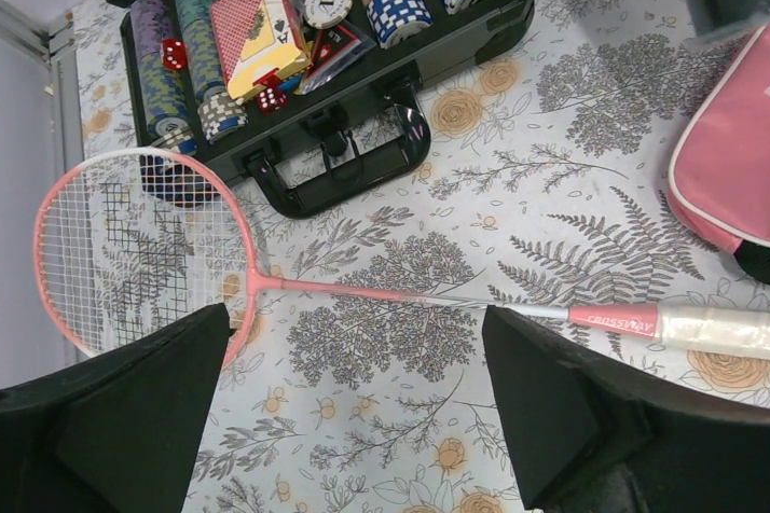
how far forward along the gripper's pointing direction is the racket near (147, 257) relative to the finger tips
0.202 m.
The racket near (147, 257), left or right of the fingertips, and how much?
Left: 0.201 m.
tcp to the white handle near (766, 335) along the approach axis, how far
0.040 m.
which way to nudge the arm for the white handle near (766, 335), left or right
Right.
